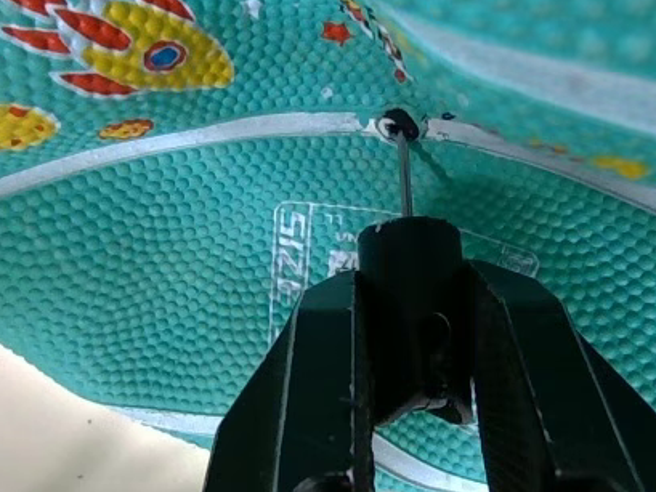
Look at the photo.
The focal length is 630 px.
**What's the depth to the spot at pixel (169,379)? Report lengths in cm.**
11.9

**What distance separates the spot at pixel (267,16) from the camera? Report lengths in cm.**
9.9

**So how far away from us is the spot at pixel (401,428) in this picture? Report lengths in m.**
0.111

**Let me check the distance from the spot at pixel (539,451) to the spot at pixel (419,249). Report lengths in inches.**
1.5

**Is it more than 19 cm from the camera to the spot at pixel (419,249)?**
no

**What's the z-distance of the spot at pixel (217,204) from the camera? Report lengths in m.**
0.116

